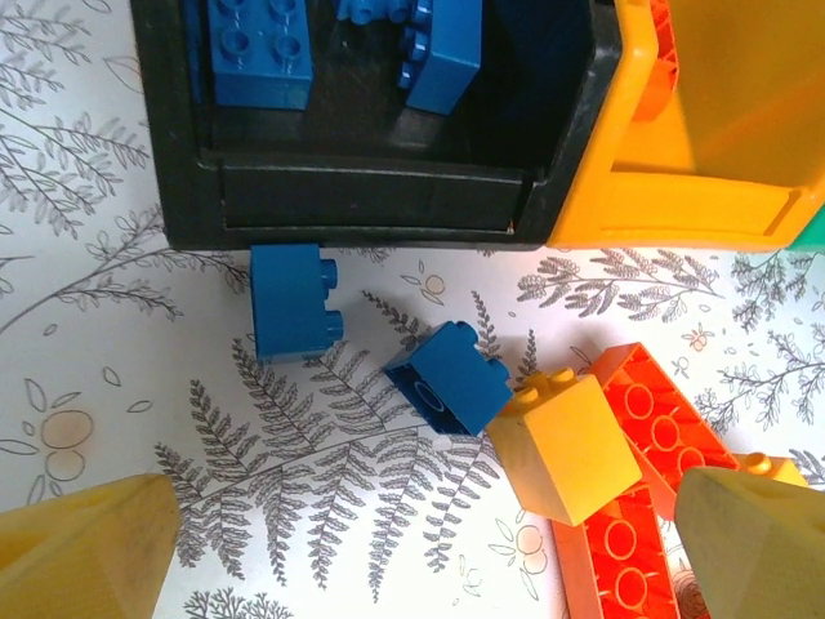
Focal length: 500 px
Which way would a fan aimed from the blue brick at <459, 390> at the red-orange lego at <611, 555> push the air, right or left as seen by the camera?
right
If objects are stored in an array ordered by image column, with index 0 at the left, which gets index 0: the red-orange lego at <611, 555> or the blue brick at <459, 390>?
the blue brick
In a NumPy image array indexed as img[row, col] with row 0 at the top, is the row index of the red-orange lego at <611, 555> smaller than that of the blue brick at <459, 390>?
no
